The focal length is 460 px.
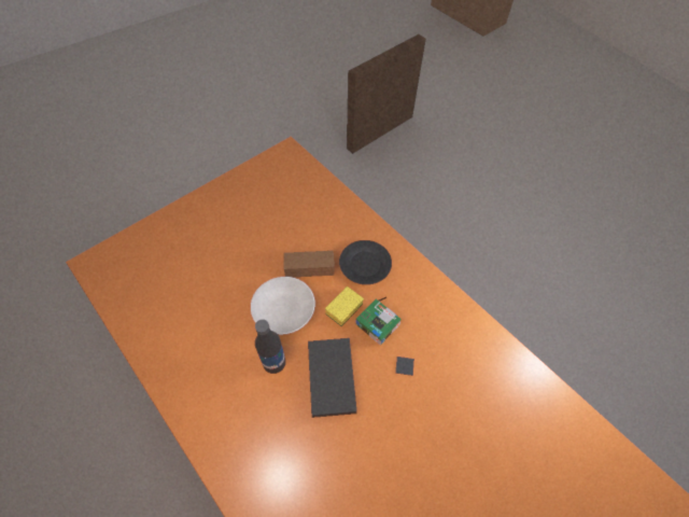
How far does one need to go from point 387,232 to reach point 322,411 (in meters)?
0.578

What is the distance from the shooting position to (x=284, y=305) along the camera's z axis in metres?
1.274

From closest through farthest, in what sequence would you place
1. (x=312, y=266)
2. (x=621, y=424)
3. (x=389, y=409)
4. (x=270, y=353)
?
(x=270, y=353), (x=389, y=409), (x=312, y=266), (x=621, y=424)

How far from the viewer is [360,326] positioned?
1.236m

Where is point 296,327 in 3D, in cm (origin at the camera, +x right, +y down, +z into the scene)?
(-12.7, 18.3, 121.8)

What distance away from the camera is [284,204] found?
1.471 meters

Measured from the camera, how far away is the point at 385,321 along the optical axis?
3.978 ft

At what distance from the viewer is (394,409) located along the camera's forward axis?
1.130 m

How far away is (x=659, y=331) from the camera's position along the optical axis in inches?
87.39

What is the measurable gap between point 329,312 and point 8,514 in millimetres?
1607

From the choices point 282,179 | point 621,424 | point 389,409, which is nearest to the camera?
point 389,409

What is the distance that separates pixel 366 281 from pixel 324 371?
288 millimetres

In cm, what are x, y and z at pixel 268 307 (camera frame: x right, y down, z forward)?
(-20.9, 13.5, 127.0)

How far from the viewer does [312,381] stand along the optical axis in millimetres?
1140

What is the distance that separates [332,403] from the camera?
111.2 centimetres

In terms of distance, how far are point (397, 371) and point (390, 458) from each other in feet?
0.686

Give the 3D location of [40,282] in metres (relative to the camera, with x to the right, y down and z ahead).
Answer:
(-1.531, 0.122, 2.322)

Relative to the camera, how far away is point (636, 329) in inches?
87.58

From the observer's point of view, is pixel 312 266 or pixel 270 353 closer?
pixel 270 353

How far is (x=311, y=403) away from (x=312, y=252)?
419 mm

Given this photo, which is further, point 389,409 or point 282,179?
point 282,179

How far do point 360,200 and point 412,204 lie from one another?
1.197m

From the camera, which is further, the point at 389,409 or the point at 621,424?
the point at 621,424
